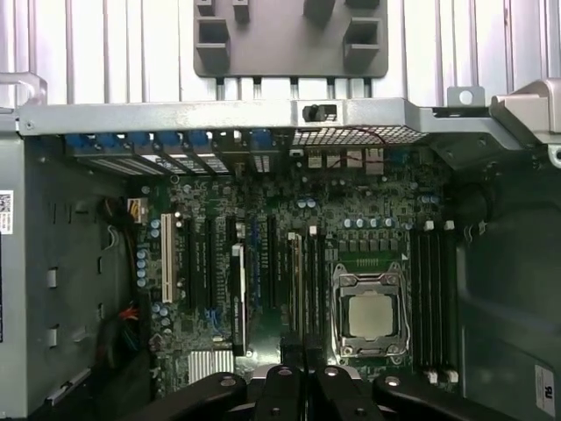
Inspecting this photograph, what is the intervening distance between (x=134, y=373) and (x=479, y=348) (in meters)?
0.31

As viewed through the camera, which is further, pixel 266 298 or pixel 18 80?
pixel 266 298

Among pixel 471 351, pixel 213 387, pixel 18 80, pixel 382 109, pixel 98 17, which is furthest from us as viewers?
pixel 98 17

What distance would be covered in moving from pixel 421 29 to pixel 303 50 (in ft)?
0.44

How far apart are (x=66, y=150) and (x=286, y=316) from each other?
0.24 m

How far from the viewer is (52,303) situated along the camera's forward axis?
0.734 feet

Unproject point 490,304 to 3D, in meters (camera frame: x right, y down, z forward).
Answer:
(0.185, 0.078, 0.301)

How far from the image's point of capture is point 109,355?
0.898 ft

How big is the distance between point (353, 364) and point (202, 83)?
330 mm

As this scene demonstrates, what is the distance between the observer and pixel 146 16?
37.1 cm

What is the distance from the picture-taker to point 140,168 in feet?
0.98

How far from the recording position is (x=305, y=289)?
0.35 metres

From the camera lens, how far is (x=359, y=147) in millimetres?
319

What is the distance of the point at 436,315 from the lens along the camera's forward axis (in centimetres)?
34.8

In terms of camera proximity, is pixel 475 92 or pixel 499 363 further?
pixel 499 363

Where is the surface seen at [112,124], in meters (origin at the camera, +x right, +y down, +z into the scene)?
(-0.095, -0.052, 0.197)

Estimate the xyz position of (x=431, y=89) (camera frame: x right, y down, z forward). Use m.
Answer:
(0.166, -0.137, 0.375)

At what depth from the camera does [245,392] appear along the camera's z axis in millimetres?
108

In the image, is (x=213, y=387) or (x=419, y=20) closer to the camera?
(x=213, y=387)

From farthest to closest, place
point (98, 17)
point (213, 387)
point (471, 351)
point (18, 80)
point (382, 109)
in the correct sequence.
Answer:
1. point (98, 17)
2. point (471, 351)
3. point (18, 80)
4. point (382, 109)
5. point (213, 387)

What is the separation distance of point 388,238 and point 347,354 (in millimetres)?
123

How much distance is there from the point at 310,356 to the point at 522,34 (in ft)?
1.43

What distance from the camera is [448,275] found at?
34.9 centimetres
